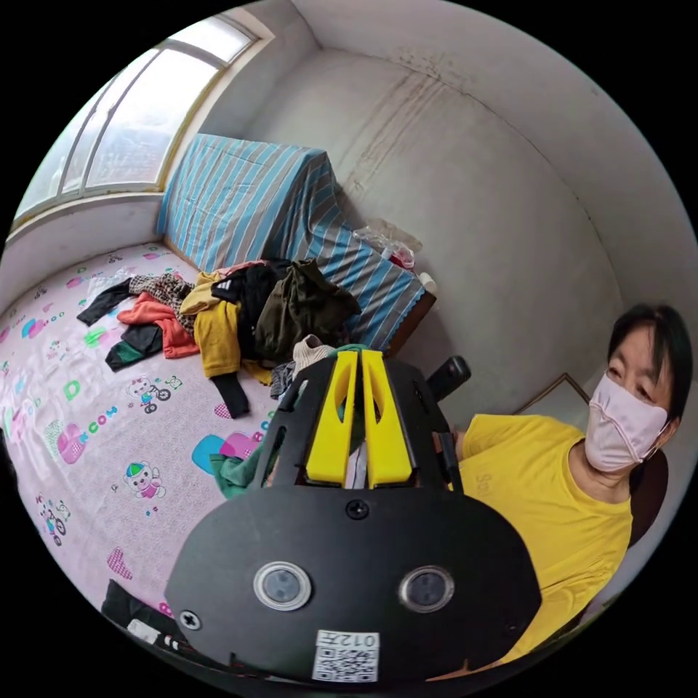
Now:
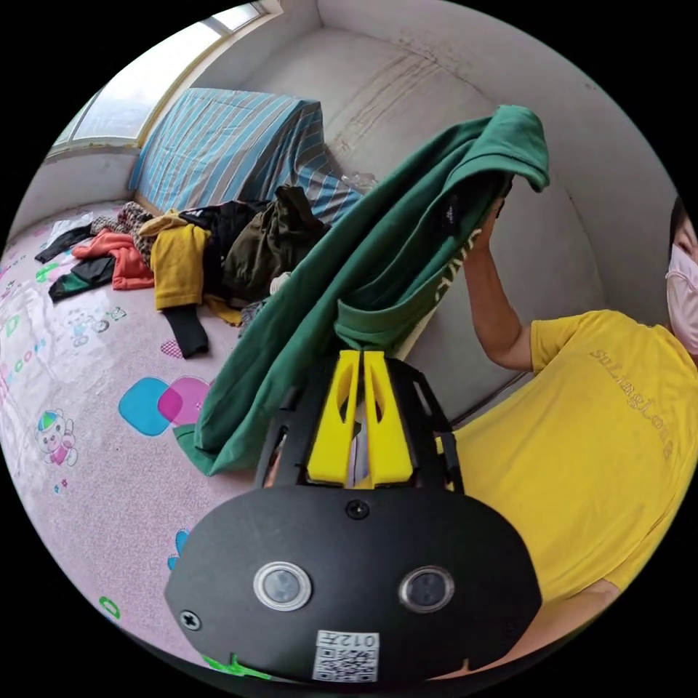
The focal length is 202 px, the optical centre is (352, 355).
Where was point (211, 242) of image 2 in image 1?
[242, 317]
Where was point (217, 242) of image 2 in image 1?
[247, 315]
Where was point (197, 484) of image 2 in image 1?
hidden
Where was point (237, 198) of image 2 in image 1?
[260, 258]
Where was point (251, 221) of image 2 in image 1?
[273, 289]
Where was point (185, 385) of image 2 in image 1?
[236, 439]
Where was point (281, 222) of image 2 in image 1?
[299, 290]
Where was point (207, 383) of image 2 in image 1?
[250, 436]
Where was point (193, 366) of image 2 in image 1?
[239, 423]
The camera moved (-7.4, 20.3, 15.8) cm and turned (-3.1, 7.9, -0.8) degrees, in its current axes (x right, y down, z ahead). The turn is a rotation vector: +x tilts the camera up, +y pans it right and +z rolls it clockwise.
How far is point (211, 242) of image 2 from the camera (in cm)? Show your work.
Same point in image 1: (242, 317)
Lens distortion: too large to triangulate
Estimated depth ≈ 59.5 cm
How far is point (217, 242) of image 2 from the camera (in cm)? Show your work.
Same point in image 1: (247, 315)
Lens distortion: too large to triangulate
Estimated depth ≈ 63.4 cm
